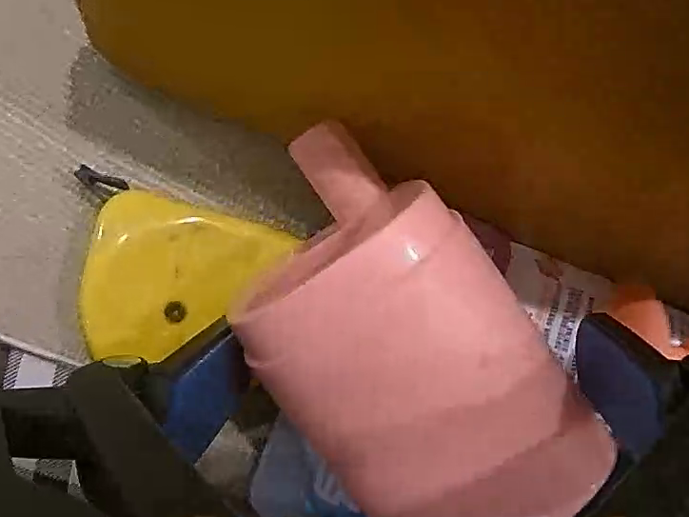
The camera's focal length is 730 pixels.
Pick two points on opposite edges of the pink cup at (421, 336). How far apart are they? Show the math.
Physical span ~ 4.6 cm
Edges: (298, 427), (501, 278)
Apparent span = sqrt((501 - 298)**2 + (427 - 278)**2) = 252 px
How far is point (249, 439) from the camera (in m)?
0.16
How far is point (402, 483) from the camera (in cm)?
11.8
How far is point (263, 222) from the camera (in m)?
0.17
